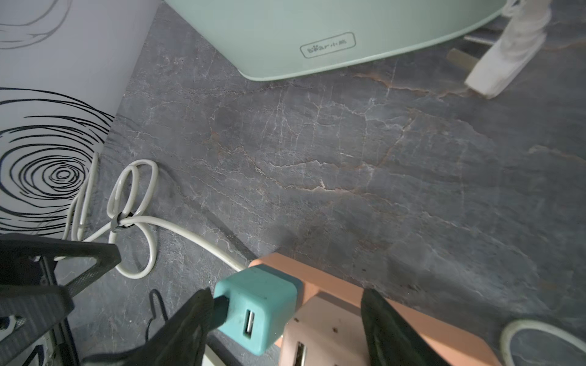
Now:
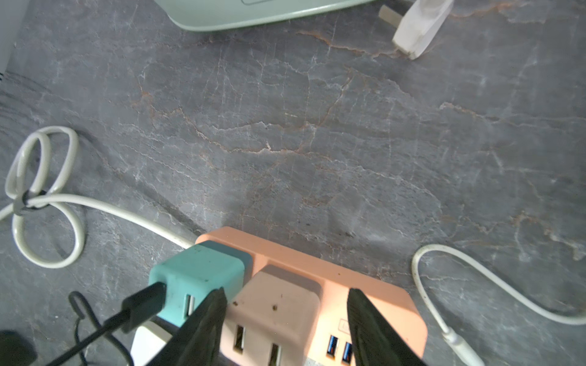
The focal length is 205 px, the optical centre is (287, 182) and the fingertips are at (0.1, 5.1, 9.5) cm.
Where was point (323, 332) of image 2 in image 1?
out of view
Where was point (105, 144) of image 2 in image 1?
[179, 174]
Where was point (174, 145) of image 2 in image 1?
[234, 179]
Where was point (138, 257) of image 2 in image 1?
[198, 279]
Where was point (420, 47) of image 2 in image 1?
[500, 88]
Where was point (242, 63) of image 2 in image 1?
[299, 105]
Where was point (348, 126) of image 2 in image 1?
[411, 168]
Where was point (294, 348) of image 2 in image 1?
out of view
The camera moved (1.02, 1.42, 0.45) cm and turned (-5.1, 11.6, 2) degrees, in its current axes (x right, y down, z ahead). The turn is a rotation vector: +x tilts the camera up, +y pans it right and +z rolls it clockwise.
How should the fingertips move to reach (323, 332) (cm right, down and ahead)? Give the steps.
Match in image 1: out of view, so can't triangulate
Depth by eye ≈ 11.7 cm
Right of the camera ≈ 2.0 cm
Down from the camera ≈ 8.0 cm
From the fingertips = (right, down, depth) - fingertips = (2.0, 8.0, 11.7) - (0.1, 5.1, 9.5) = (1.9, 2.9, 2.2) cm
Would closing now pinch that exact spot? no
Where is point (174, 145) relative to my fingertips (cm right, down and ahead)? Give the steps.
Match in image 1: (234, 179)
Lens distortion: small, but non-square pixels can throw off triangulation
Depth by eye ≈ 20.2 cm
Right of the camera ≈ -11.2 cm
Down from the camera ≈ -3.4 cm
From the fingertips = (right, down, depth) - fingertips = (-11.2, -3.4, 20.2) - (0.1, 5.1, 9.5) = (-11.3, -8.5, 10.7) cm
Would closing now pinch that exact spot? no
